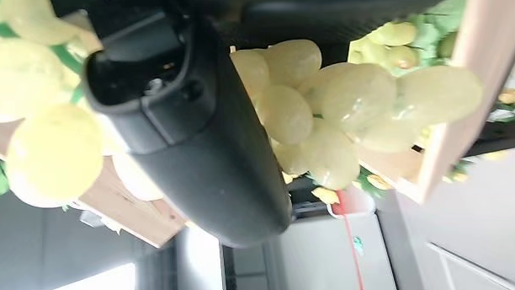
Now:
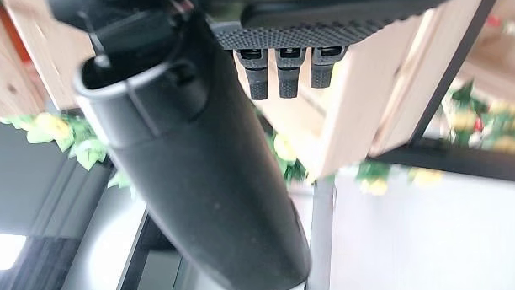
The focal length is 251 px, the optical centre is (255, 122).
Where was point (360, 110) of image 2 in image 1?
[446, 159]
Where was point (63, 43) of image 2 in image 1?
hidden
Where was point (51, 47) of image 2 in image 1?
hidden
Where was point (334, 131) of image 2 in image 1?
[430, 180]
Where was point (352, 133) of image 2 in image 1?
[441, 172]
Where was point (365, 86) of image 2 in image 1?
[449, 149]
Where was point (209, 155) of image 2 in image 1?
on the gripper
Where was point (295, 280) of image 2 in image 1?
on the gripper
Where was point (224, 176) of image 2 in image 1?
on the gripper
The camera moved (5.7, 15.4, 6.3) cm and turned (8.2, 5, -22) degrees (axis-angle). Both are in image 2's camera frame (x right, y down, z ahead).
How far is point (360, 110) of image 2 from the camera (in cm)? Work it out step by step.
In image 1: (446, 159)
Lens distortion: small
With the camera's turn undone = (446, 159) rotated by (-8.2, -5, 22) degrees = (389, 258)
Disparity in y = 258 - 110 = 148 px
Pixels from centre = 258 - 122 = 136 px
Depth = (focal length * move down - pixels from centre * move ahead) / disparity = (251 * 15.4 - 136 * 6.3) / 148 = (3865.4 - 856.8) / 148 = 3008.6 / 148 = 20.3 cm
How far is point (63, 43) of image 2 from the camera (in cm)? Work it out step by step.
In image 1: hidden, so can't triangulate
Depth by eye ≈ 25.7 cm
